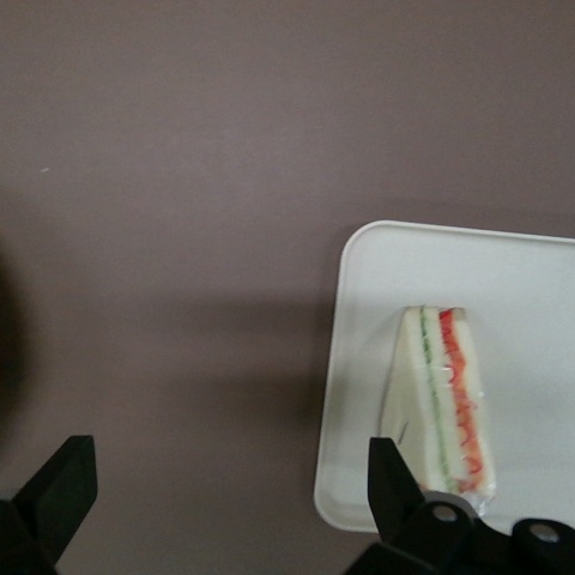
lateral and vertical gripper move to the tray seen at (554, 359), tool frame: 25 cm right; 4 cm down
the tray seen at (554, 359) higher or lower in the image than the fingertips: higher
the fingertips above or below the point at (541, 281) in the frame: below
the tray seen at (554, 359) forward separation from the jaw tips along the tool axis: 22 cm
